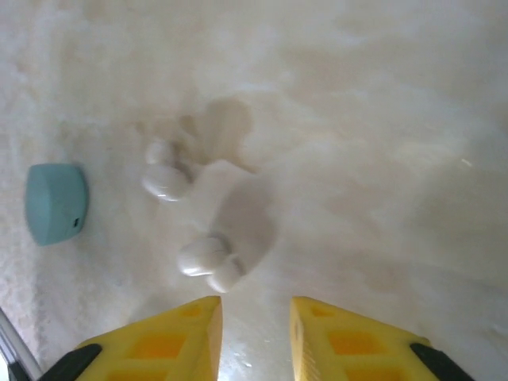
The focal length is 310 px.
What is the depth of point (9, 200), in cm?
32.6
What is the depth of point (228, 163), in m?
0.123
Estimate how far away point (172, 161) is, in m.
0.139
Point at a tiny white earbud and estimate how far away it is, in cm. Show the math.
Position in the image: (167, 182)
Opposite edges: (145, 172), (185, 192)
Size in the image = sqrt((185 - 145)^2 + (192 - 172)^2) = 45 px
True size: about 2.0 cm
Depth = focal length * true size / size in the image = 310 * 2.0 / 45 = 13.8 cm
